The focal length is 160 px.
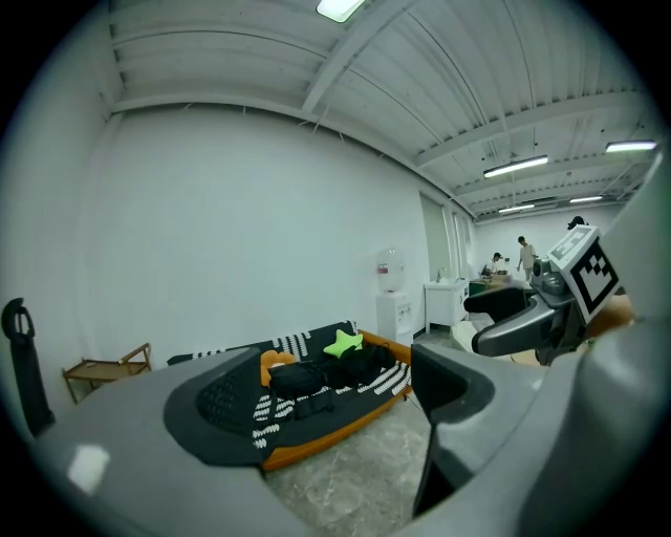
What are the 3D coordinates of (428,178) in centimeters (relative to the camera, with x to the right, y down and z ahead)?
(163.4, -164.0, 236.4)

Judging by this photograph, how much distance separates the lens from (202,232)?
2.872ft

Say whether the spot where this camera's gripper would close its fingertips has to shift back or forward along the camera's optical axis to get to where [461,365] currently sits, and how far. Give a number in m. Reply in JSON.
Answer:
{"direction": "back", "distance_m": 0.062}

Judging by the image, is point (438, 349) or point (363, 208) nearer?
point (438, 349)

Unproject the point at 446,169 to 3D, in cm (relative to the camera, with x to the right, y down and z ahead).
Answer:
(199.4, -184.7, 225.6)

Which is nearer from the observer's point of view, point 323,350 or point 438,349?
point 438,349

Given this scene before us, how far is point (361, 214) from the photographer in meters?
1.610

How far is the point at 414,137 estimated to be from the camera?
5.327ft

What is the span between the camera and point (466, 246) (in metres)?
3.668

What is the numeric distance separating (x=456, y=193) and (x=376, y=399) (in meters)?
4.261

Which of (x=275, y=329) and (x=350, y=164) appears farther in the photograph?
(x=350, y=164)

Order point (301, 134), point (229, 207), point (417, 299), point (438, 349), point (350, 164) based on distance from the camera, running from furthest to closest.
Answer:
1. point (417, 299)
2. point (350, 164)
3. point (301, 134)
4. point (229, 207)
5. point (438, 349)

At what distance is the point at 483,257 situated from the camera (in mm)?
4122

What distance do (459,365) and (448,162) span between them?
10.765ft

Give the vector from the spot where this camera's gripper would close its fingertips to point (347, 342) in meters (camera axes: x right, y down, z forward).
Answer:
(0.079, 0.514, 1.075)

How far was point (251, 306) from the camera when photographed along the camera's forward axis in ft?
3.402

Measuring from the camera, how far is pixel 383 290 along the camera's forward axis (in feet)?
5.367

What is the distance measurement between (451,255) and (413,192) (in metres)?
1.895

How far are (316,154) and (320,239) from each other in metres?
0.881

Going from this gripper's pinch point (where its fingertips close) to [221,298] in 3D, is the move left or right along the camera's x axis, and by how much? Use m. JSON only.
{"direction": "left", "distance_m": 0.787}

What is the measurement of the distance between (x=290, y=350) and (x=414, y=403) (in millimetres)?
1066

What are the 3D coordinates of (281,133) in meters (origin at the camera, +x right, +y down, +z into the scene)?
(-0.515, -1.284, 1.166)

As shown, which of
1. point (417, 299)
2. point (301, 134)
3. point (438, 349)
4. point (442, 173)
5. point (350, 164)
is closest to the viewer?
point (438, 349)

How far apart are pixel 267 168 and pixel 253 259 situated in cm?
76.9

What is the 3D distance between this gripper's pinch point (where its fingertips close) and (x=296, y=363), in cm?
95.3

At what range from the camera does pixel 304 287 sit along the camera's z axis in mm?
1258

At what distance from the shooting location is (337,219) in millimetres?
1449
